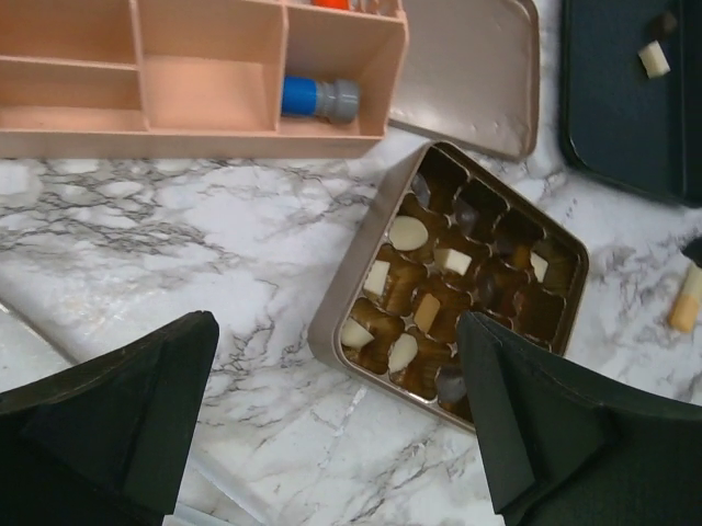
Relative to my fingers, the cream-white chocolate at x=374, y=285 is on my right.
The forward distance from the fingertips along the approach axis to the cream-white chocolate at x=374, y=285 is 0.113 meters.
